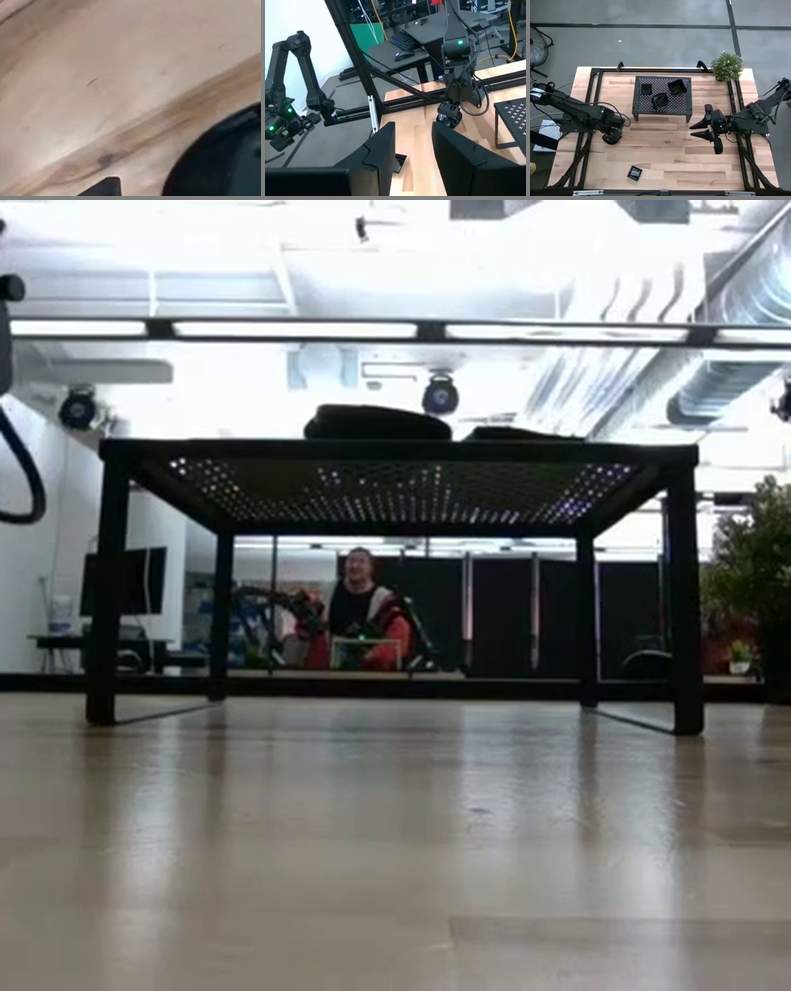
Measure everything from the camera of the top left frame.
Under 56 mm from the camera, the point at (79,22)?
no

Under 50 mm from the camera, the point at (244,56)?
no

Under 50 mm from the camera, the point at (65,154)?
no

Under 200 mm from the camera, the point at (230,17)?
yes

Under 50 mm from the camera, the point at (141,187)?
no

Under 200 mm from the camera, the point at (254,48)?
yes

